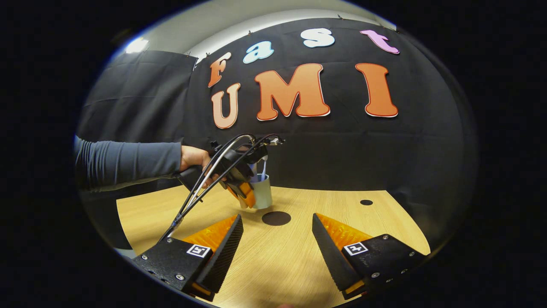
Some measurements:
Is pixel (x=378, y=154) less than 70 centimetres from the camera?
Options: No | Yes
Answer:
Yes
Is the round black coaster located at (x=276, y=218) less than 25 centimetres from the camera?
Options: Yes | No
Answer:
No
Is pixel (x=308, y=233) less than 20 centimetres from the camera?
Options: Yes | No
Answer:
No
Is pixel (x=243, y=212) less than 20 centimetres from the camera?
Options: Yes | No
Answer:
No
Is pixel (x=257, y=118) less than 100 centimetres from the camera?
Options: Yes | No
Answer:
Yes
